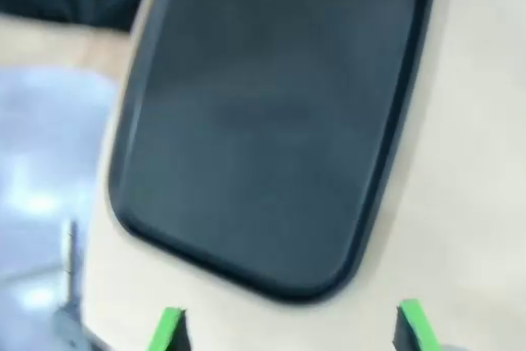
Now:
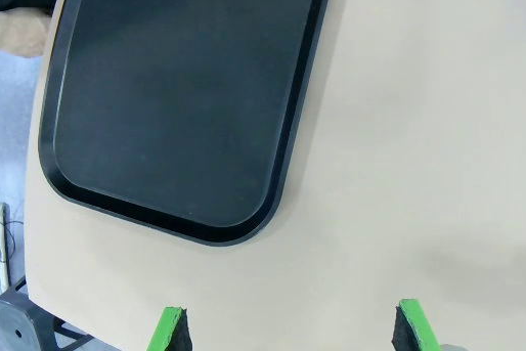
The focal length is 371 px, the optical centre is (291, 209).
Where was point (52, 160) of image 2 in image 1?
[120, 195]
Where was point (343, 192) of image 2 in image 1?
[427, 263]
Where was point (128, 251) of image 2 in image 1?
[192, 297]
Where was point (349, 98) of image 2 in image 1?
[441, 161]
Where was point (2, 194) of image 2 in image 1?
[73, 208]
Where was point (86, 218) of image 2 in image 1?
[151, 257]
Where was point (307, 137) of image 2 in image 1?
[393, 200]
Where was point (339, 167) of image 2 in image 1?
[425, 235]
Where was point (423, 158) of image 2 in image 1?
[514, 230]
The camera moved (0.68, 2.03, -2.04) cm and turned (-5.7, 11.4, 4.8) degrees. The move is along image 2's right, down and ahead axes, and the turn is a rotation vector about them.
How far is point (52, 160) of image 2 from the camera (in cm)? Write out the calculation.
Match in image 1: (120, 195)
Lens distortion: too large to triangulate
Estimated depth ≈ 33.3 cm
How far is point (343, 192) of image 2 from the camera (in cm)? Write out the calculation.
Match in image 1: (427, 263)
Lens distortion: too large to triangulate
Estimated depth ≈ 30.2 cm
